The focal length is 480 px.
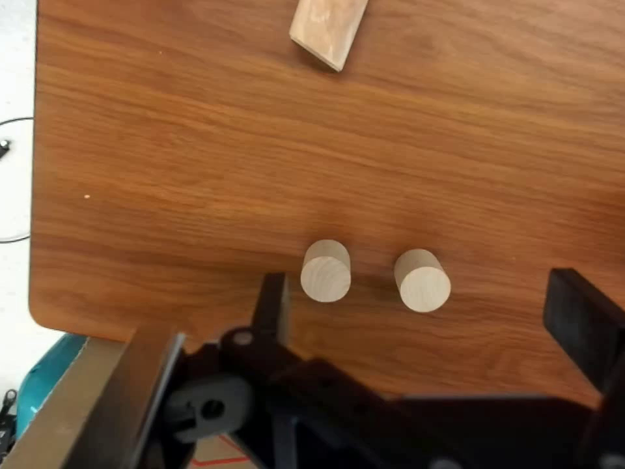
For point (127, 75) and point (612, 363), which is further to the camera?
point (127, 75)

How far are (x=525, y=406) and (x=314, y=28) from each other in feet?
0.657

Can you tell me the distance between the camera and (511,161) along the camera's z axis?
275 mm

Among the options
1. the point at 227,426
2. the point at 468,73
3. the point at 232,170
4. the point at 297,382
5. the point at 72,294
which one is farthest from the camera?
the point at 72,294

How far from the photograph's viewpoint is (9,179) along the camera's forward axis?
113.7cm

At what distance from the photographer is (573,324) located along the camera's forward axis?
0.140m

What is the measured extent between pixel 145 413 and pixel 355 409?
0.128 ft

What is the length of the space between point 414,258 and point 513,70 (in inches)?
4.72

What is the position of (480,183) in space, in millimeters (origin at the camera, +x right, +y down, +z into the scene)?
(100, -31, 280)

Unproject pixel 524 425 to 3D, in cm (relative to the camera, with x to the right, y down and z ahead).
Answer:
(3.9, 3.5, 8.6)

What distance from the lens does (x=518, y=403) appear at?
92 millimetres

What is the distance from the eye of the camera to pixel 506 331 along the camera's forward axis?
1.004 ft

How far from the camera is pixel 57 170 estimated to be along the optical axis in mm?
299

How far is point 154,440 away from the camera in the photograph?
88 mm

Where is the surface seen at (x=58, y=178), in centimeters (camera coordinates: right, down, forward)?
(-15.4, -3.4, 30.0)

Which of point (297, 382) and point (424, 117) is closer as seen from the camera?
point (297, 382)

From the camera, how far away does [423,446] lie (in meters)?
0.071

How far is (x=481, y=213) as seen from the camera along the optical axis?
0.933 feet

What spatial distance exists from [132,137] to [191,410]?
0.217m

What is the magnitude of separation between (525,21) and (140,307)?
290mm

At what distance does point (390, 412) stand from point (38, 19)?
0.974 feet

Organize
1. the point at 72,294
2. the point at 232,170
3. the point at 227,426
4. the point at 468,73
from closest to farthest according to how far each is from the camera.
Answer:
the point at 227,426
the point at 468,73
the point at 232,170
the point at 72,294

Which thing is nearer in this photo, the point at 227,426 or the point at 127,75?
the point at 227,426
